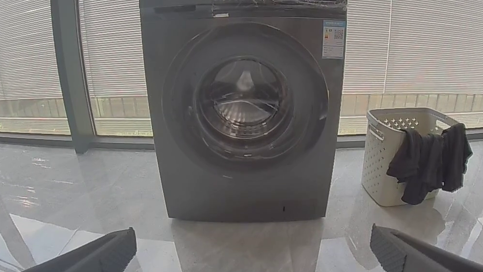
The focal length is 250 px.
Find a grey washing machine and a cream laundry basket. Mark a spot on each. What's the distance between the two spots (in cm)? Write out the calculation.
Grey washing machine: pixel (243, 52), depth ≈ 68.1 cm
Cream laundry basket: pixel (375, 168), depth ≈ 92.0 cm
Offset across the image ≈ 65.4 cm
Depth offset = 92.0 − 68.1 = 23.9 cm
Total distance = √(offset across the image² + depth offset²) = √(65.4² + 23.9²) = 69.6 cm
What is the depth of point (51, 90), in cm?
137.7
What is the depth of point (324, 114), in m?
0.730
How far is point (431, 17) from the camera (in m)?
1.225
